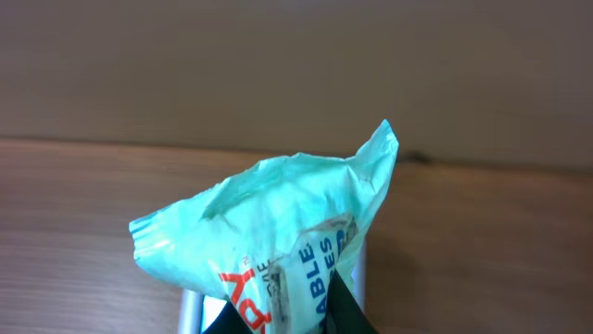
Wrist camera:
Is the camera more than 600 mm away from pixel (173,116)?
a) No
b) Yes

a)

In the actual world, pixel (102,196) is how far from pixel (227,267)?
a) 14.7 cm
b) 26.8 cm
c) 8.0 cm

b)

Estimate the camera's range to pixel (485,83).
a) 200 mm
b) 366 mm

a)

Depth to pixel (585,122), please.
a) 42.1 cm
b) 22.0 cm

b)

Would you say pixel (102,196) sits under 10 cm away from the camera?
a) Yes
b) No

b)

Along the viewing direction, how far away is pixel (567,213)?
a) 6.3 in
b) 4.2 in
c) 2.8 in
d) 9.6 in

d)

